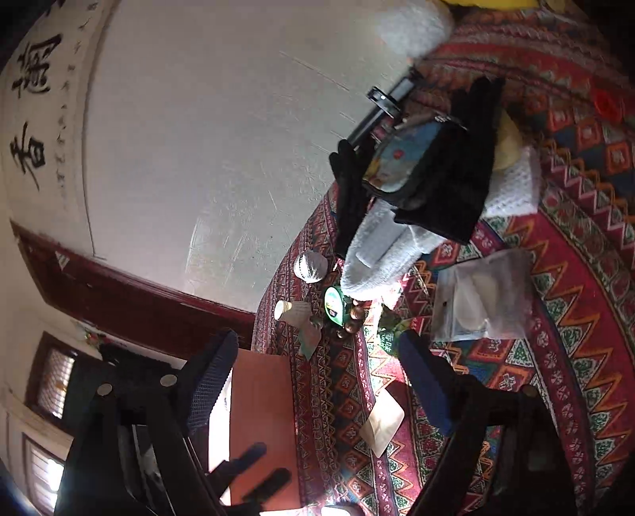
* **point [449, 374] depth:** 7.3 cm
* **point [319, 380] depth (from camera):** 37.8 cm
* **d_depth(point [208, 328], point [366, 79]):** 134.4 cm
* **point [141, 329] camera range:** 147.4 cm
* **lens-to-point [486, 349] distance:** 16.0 cm
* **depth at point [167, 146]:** 55.6 cm
